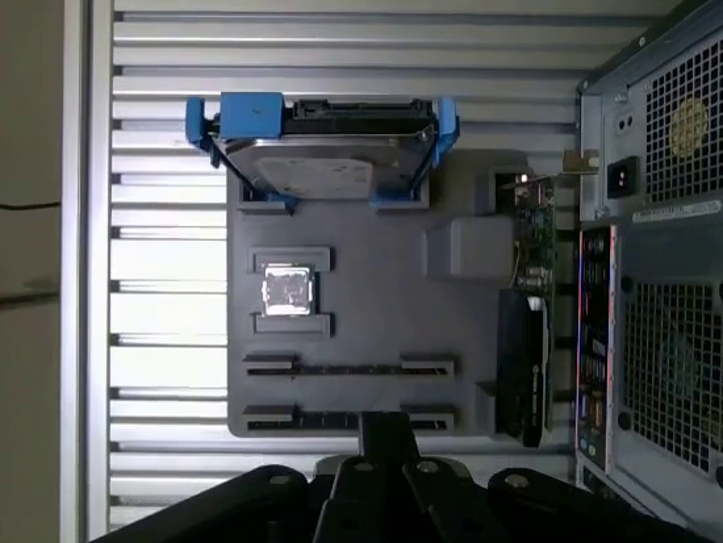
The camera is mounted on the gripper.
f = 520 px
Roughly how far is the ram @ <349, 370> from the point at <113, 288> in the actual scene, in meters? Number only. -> 0.183
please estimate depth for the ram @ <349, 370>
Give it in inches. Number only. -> 14.6
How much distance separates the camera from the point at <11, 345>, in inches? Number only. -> 46.7
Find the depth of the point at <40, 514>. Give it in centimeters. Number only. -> 120.8
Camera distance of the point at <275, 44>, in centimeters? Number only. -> 37.5
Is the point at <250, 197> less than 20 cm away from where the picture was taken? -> No
